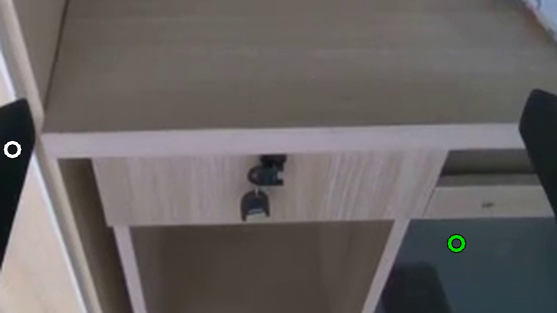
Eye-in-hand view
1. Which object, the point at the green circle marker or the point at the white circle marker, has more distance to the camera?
the point at the green circle marker
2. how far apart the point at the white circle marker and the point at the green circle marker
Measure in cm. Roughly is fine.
~121 centimetres
